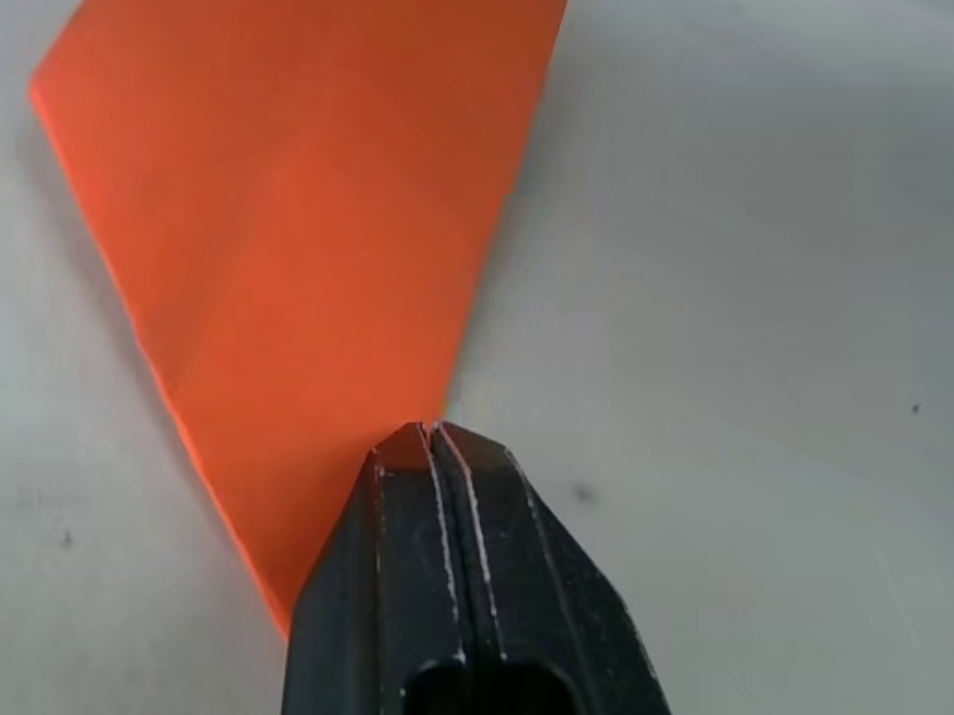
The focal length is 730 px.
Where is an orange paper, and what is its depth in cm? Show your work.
Position in the image: (288, 134)
Endpoints: (73, 187), (467, 311)
Size in pixels = √((467 - 73)² + (311 - 187)²) = 413 px
True size ≈ 6.4 cm
Depth = focal length × true size / size in pixels = 730 × 6.4 / 413 = 11.3 cm
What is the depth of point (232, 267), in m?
0.105
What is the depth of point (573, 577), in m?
0.065
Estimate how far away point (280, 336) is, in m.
0.102
